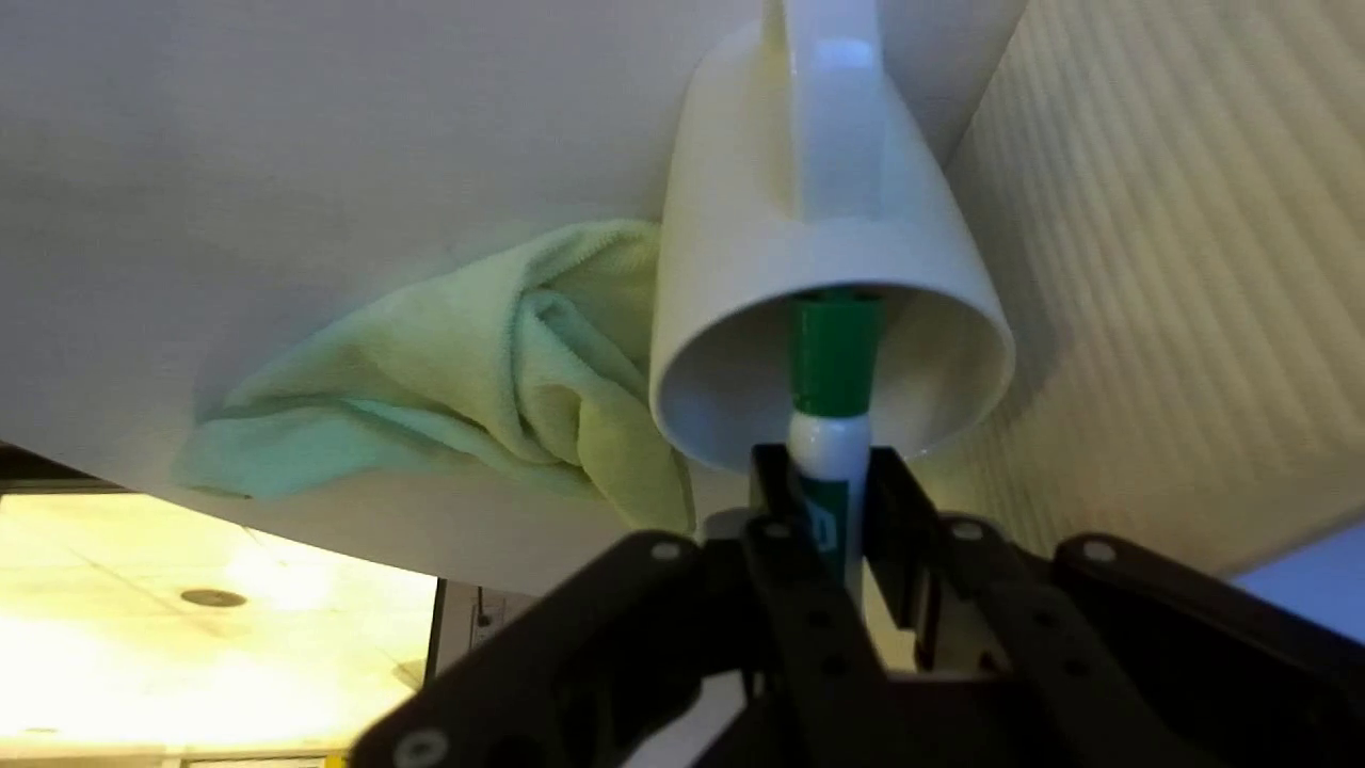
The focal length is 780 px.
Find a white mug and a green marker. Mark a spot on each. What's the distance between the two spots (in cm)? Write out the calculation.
White mug: pixel (807, 206), depth ≈ 15.8 cm
Green marker: pixel (836, 321), depth ≈ 14.9 cm
Offset across the image ≈ 2.4 cm
Depth offset = 15.8 - 14.9 = 0.9 cm
Distance = √(offset across the image² + depth offset²) = √(2.4² + 0.9²) = 2.6 cm
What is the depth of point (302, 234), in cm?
28.2
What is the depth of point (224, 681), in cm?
396.9
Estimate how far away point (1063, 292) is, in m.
0.177
